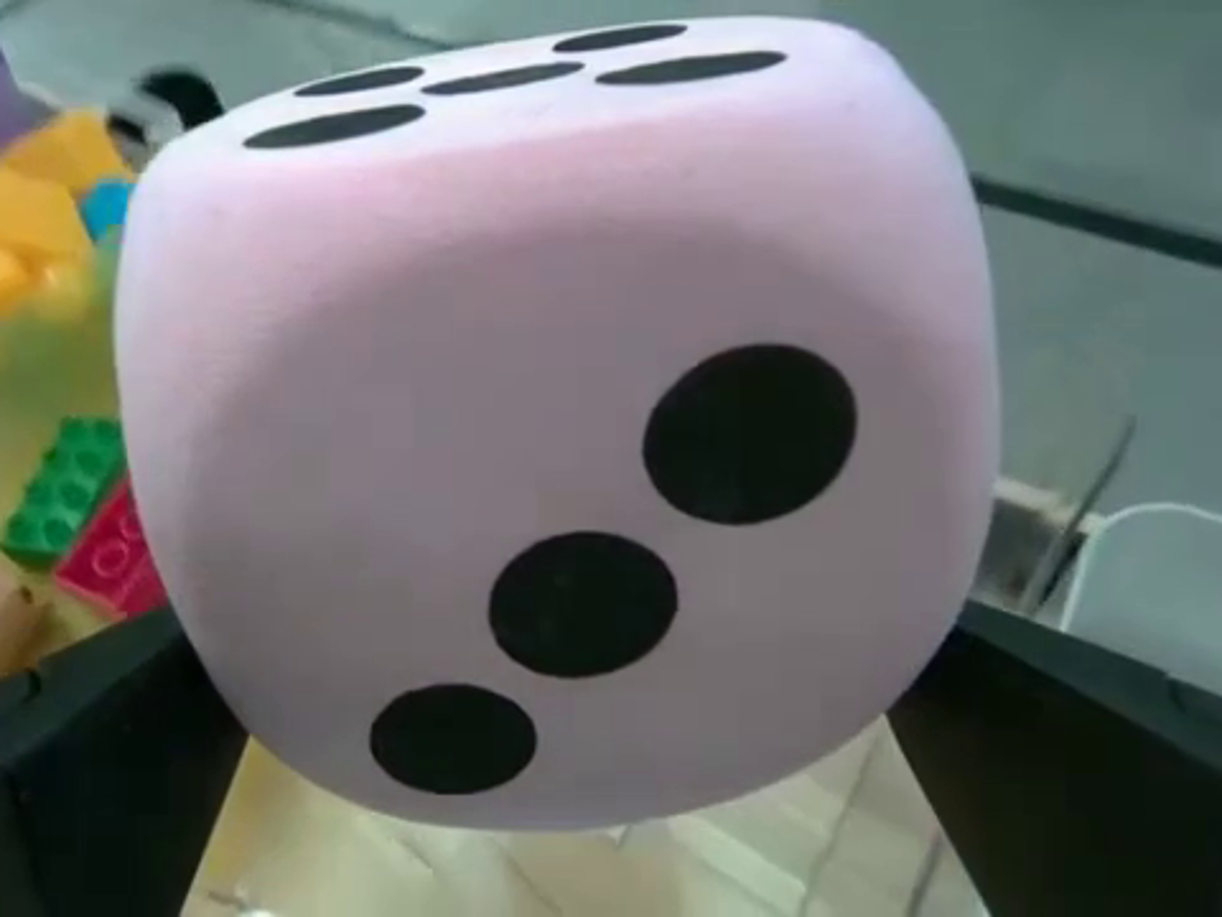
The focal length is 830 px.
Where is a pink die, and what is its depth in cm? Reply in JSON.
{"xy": [553, 306], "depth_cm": 5.9}
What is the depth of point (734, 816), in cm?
25.2
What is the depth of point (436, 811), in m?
0.086
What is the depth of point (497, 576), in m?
0.070
